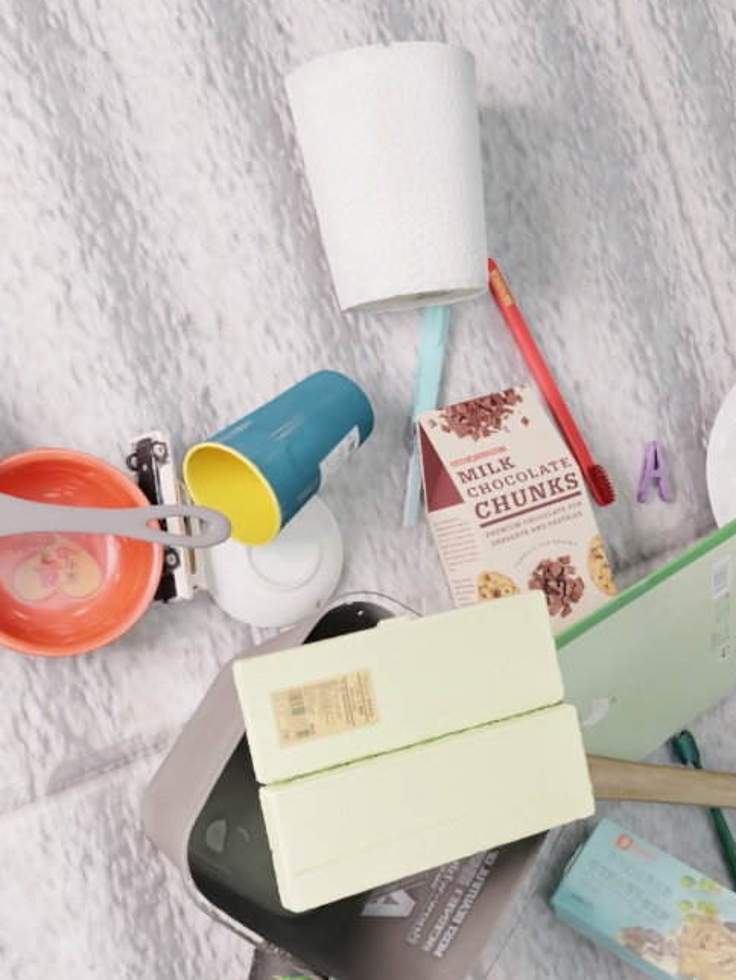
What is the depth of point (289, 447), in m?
0.893
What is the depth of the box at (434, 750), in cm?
75.5
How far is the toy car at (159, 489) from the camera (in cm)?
92.0
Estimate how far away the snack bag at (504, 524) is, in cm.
101.5
